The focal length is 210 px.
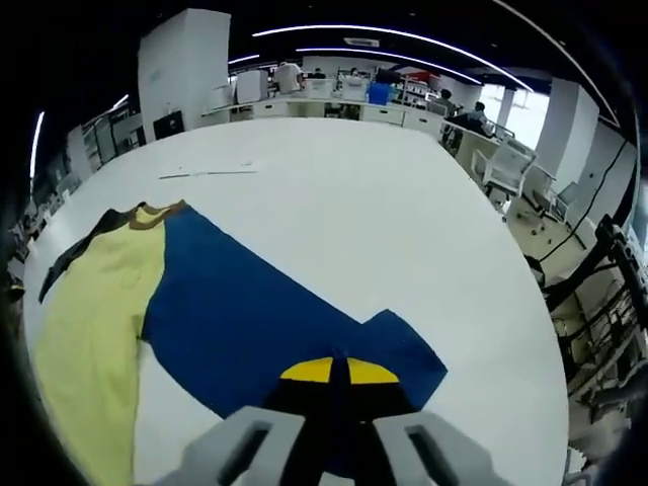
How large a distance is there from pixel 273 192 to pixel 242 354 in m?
0.23

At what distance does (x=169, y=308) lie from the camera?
0.15 metres

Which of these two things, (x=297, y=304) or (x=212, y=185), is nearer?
(x=297, y=304)

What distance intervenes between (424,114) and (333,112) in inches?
122.70

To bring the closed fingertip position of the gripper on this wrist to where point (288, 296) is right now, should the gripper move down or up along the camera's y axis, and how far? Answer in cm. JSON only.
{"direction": "up", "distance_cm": 2.5}

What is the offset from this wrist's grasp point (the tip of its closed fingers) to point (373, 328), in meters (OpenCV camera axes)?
(0.018, -0.003, 0.029)

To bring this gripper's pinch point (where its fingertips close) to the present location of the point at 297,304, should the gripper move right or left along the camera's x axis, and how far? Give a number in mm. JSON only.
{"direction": "left", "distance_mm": 42}

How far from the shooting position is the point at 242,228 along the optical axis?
23.4cm

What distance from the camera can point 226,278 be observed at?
179mm

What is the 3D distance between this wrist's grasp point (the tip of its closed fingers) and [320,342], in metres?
0.03

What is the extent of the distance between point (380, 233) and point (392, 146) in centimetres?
40.1

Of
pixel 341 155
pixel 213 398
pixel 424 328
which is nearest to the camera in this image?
pixel 213 398

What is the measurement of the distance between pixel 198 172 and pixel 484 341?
0.54m

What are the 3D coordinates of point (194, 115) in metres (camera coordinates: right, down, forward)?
(-1.734, -1.791, 1.759)

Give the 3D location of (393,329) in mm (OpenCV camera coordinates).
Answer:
(45, 54, 155)

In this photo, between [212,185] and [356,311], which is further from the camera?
[212,185]

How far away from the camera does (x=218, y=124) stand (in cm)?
208.7

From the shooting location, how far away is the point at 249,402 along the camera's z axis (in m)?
0.11

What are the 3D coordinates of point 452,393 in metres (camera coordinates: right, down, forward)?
(0.088, 0.100, 0.120)

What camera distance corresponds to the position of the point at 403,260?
0.21 m

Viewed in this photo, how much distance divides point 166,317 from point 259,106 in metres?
2.35

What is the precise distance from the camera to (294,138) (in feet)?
1.69

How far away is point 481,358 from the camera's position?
137 millimetres

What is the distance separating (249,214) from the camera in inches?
10.01

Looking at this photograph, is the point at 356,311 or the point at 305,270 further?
the point at 305,270

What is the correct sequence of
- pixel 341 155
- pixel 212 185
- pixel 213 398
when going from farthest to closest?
pixel 341 155
pixel 212 185
pixel 213 398

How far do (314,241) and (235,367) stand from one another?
0.477 feet
